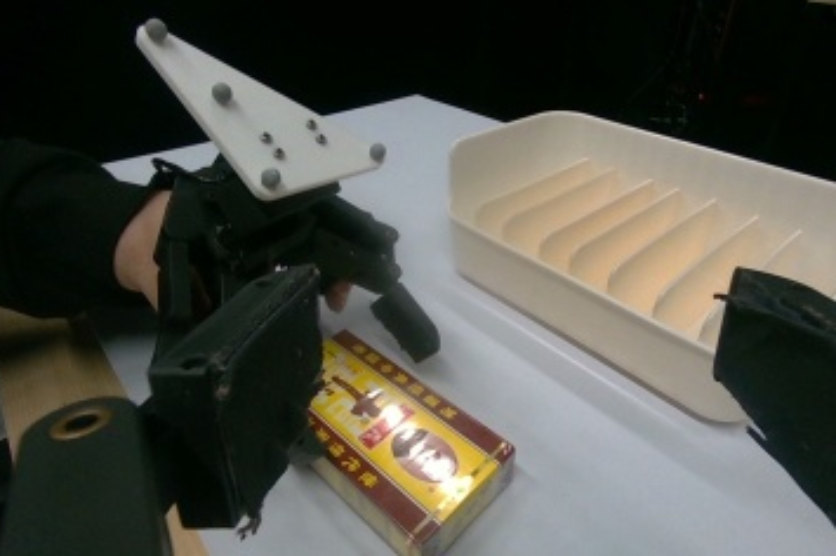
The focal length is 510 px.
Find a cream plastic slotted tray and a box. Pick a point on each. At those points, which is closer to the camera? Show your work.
Cream plastic slotted tray: at (613, 217), depth ≈ 33.6 cm
Box: at (415, 465), depth ≈ 21.4 cm
Comparison: 21.4 < 33.6
Answer: box
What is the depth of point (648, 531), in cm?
21.6
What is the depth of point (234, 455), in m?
0.065
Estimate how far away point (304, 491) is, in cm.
23.0
